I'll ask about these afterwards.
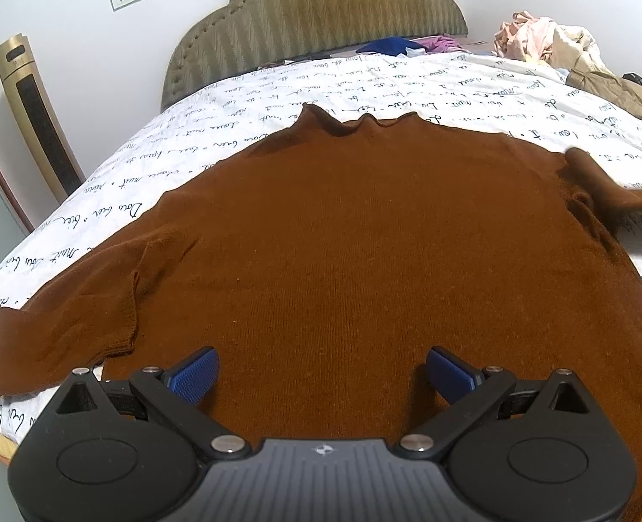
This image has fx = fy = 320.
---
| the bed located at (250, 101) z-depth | 55.3 cm. |
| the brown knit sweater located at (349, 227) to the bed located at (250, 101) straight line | 44.7 cm. |
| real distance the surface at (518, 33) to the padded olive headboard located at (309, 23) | 91.0 cm. |
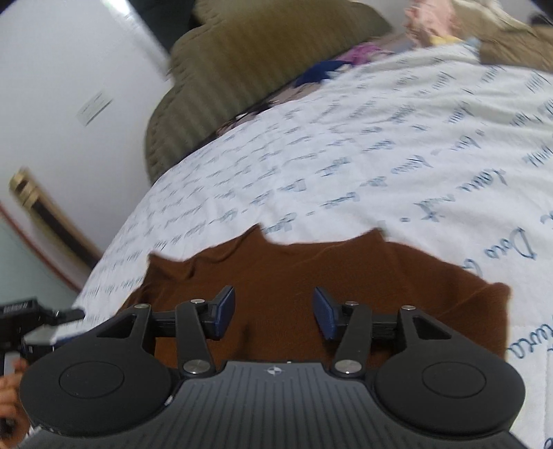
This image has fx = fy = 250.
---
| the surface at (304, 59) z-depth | 127.3 cm. |
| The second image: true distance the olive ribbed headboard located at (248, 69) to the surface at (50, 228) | 122.9 cm. |
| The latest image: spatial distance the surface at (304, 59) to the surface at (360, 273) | 151.7 cm. |
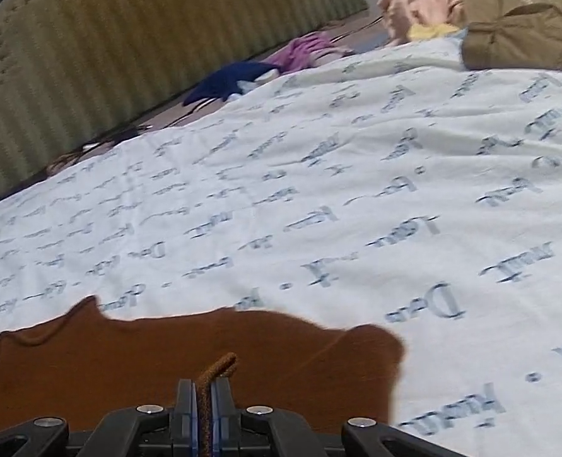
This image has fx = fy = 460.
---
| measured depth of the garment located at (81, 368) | 26.7 cm. |
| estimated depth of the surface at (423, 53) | 57.8 cm. |
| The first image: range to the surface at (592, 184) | 21.8 cm. |
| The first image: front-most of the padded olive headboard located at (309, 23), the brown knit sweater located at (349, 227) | The brown knit sweater. |
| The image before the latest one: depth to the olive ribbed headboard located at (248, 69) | 116.6 cm. |
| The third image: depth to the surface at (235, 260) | 33.3 cm. |
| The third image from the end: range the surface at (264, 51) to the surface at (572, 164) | 131.1 cm. |
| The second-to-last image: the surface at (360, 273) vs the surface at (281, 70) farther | The surface at (281, 70). |
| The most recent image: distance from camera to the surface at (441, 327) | 21.0 cm. |
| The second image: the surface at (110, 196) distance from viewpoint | 110.1 cm. |
